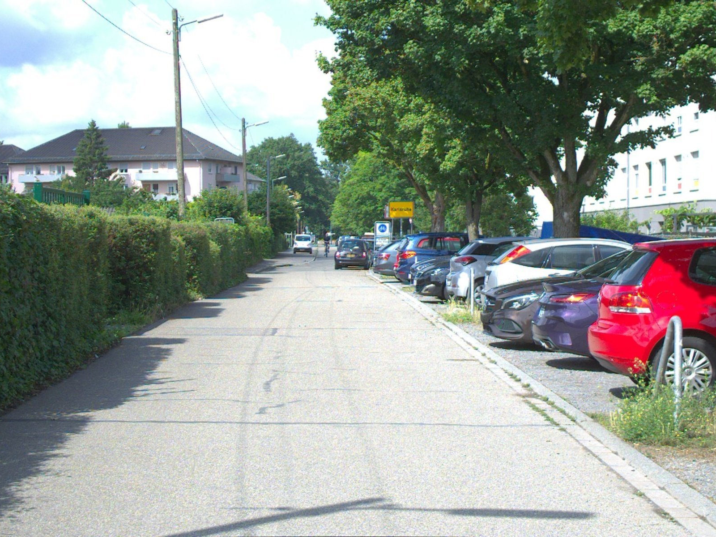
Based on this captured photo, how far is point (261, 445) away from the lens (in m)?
11.0

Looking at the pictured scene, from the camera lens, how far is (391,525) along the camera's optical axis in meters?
8.10

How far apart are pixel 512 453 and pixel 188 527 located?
3.38 meters

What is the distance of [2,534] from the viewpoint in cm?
773

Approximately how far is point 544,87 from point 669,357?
1229 centimetres

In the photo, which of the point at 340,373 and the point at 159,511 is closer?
the point at 159,511

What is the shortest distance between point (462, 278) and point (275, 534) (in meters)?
23.8

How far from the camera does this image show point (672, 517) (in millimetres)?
8496

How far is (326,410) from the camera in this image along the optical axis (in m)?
13.1

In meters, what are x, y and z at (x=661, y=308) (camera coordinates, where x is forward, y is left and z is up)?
(13.46, -2.65, -0.35)

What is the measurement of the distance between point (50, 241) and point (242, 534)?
25.3 feet

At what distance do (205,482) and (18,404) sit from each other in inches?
154

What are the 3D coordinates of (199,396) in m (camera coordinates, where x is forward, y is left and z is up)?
(14.15, 1.46, -1.18)

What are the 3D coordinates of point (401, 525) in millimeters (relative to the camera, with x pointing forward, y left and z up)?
(8051, -230, -1339)

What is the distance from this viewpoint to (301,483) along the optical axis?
30.7 feet

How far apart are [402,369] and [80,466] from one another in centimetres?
761

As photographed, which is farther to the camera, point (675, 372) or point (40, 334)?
point (40, 334)

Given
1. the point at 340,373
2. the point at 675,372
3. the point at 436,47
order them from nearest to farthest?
the point at 675,372 < the point at 340,373 < the point at 436,47

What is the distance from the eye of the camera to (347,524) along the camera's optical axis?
813cm

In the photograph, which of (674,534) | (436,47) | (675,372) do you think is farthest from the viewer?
(436,47)

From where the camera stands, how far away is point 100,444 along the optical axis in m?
10.9

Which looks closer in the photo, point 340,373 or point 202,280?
point 340,373

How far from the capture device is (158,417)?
1253cm
